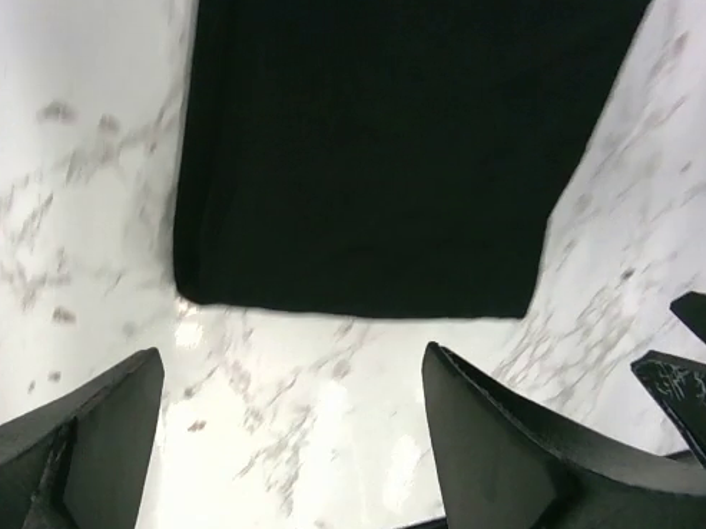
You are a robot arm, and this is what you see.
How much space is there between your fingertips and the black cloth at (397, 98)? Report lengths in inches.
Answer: 6.6 in
